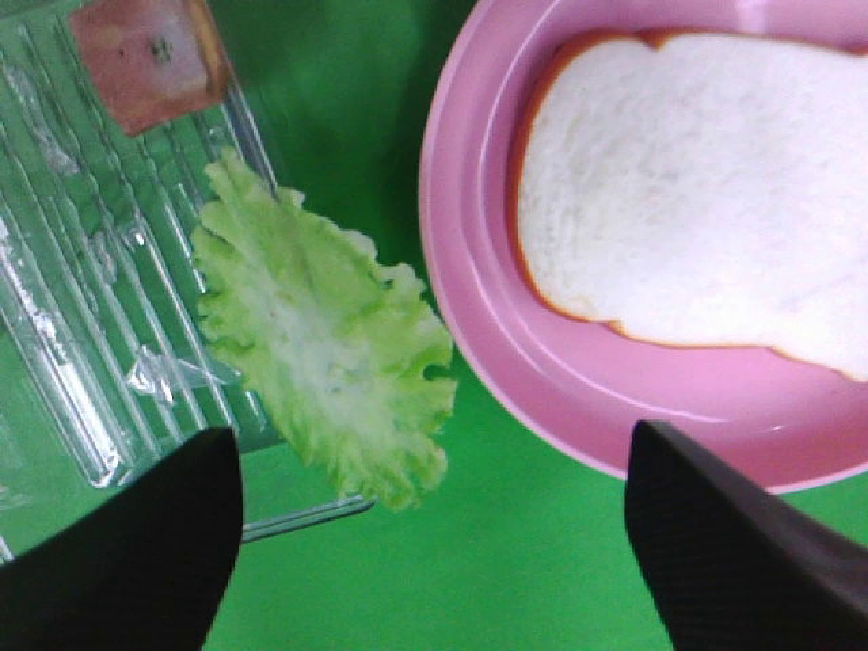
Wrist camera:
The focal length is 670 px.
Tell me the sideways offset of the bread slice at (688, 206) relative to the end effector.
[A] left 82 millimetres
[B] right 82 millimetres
[B]
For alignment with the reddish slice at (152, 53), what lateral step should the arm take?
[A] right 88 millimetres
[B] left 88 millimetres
[B]
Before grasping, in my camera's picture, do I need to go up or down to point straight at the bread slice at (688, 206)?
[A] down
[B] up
[B]
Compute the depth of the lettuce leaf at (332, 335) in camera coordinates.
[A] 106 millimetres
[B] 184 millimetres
[B]
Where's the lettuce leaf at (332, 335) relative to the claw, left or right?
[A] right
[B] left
[B]
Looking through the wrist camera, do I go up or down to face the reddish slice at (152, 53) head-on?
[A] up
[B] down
[A]
